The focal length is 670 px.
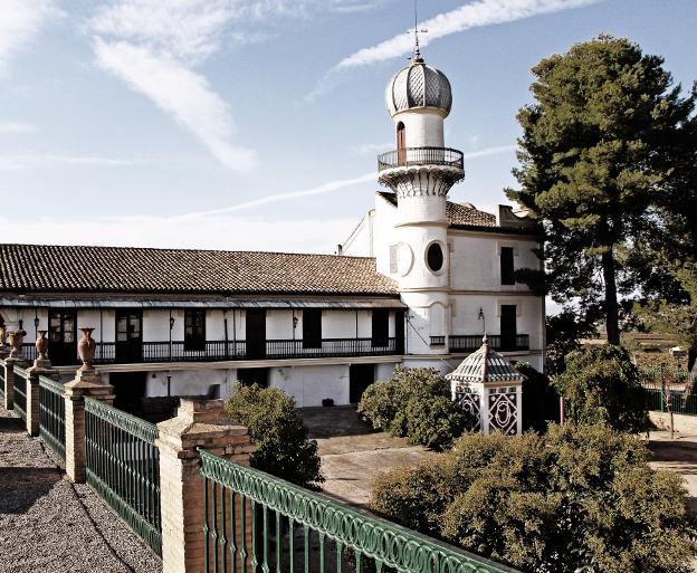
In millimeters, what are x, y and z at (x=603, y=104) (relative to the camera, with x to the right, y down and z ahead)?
(11159, -7961, 29359)

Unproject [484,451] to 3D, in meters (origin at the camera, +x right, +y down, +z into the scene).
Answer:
(1.83, 2.23, 9.05)

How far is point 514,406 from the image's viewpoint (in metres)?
21.0

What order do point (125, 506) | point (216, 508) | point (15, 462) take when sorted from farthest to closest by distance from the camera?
point (15, 462) → point (125, 506) → point (216, 508)

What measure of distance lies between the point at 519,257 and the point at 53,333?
22.5m

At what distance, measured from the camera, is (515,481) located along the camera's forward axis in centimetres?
810

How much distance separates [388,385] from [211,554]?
1814 centimetres

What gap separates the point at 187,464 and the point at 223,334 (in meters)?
23.0

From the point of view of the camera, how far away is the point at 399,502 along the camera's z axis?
851cm

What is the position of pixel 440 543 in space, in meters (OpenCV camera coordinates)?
(0.42, 1.16, 3.04)

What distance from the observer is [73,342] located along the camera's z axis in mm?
25500

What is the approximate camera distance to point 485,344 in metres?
20.8

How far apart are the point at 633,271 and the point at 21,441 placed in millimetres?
27610

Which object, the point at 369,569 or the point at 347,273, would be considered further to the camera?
the point at 347,273

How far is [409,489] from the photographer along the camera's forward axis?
857 centimetres

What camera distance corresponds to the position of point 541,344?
3519cm

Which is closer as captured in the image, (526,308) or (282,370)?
(282,370)

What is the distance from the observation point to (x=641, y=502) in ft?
25.1

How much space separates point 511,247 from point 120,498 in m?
29.2

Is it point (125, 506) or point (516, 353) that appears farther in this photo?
point (516, 353)

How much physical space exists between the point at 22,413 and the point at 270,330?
1444 centimetres

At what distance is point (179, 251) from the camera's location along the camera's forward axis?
3103cm

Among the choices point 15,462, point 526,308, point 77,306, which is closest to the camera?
point 15,462
